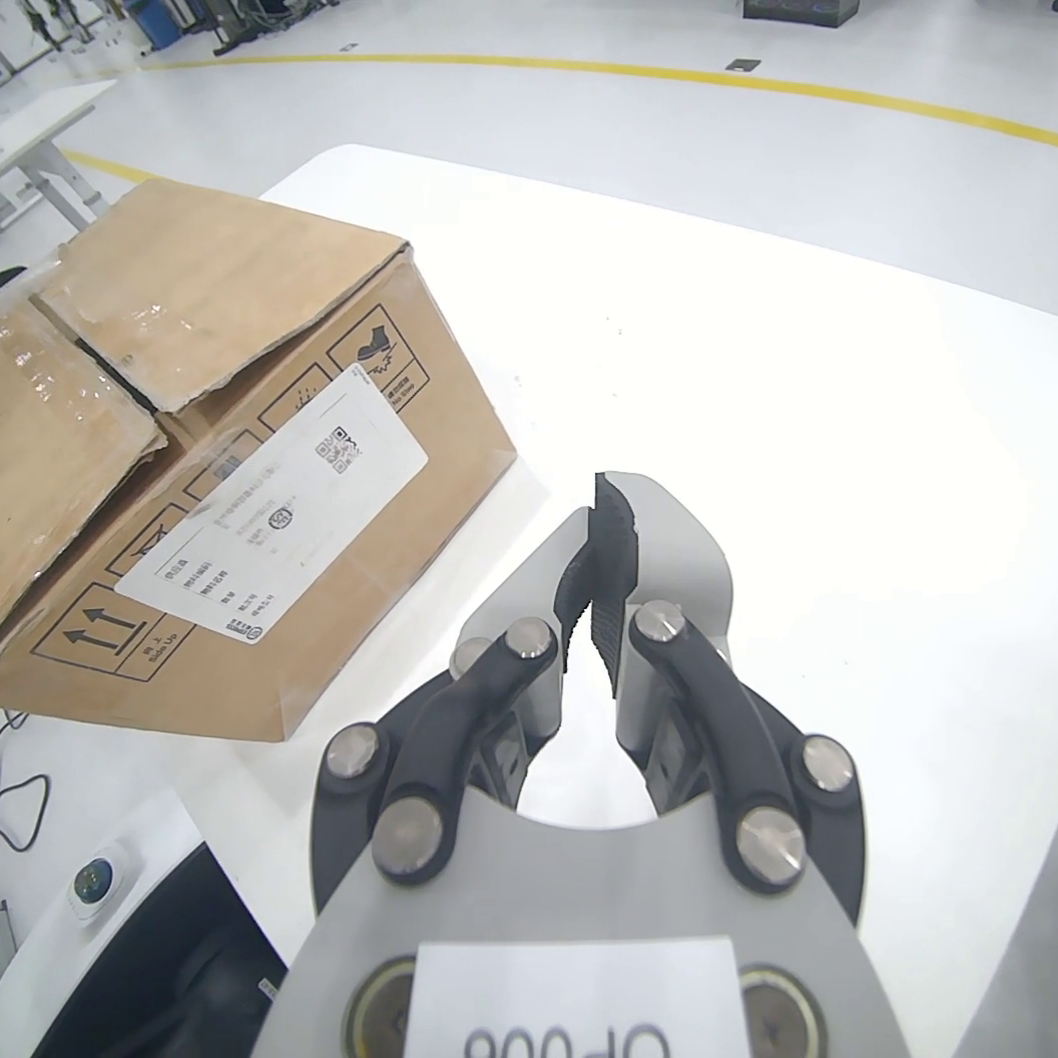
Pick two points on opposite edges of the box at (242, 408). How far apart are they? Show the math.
Actual size: about 28.7 cm
Opposite edges: (209, 734), (264, 203)
Size in pixels = sqrt((264 - 209)^2 + (734 - 203)^2) = 534 px
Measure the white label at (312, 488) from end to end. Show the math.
Actual size: about 13.2 cm
Opposite edges: (181, 617), (393, 410)
Size in pixels = sqrt((393 - 181)^2 + (617 - 410)^2) = 296 px
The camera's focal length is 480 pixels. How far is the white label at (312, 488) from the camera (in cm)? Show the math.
Distance = focal length * actual size / size in pixels = 480 * 13.2 / 296 = 21.4 cm
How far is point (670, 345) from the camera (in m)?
0.375
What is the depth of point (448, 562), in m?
0.326
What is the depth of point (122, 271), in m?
0.264
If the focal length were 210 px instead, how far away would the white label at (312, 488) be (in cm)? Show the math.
Distance = focal length * actual size / size in pixels = 210 * 13.2 / 296 = 9.4 cm
